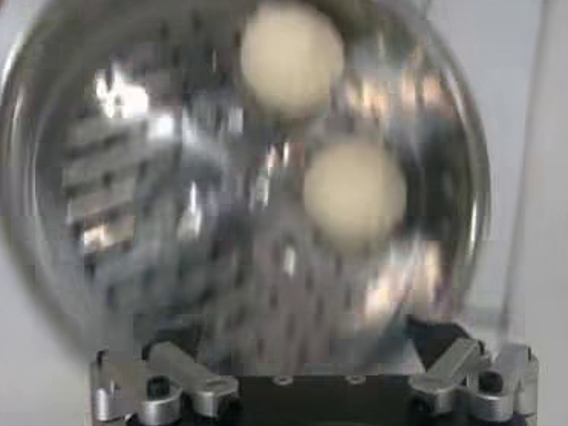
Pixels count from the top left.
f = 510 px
closer: the spot at pixel column 391, row 94 or the spot at pixel column 31, row 268:
spot at pixel column 31, row 268
depth at the spot at pixel column 207, row 147 (m):
0.357
the spot at pixel column 127, row 247 depth value (m):
0.333
farther item, the spot at pixel column 46, row 244 vs the spot at pixel column 527, row 340:
spot at pixel column 527, row 340
